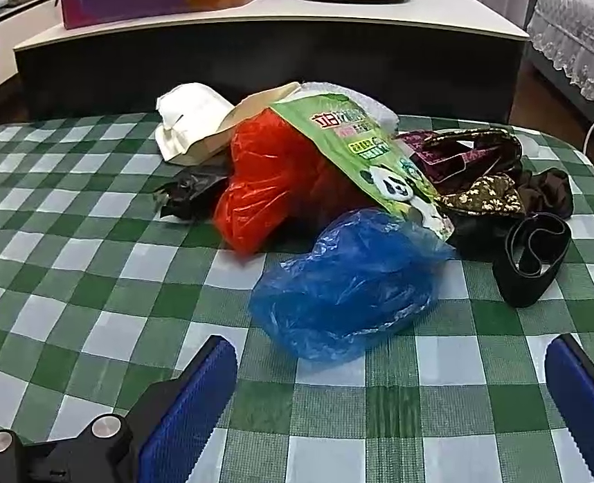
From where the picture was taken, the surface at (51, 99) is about 17.4 inches away.
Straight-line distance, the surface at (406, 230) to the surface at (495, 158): 4.8 inches.
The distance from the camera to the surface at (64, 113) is 17.8 inches.
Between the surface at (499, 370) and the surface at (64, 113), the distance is 20.4 inches.
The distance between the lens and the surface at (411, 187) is 9.1 inches.
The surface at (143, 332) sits 8.6 inches from the camera.
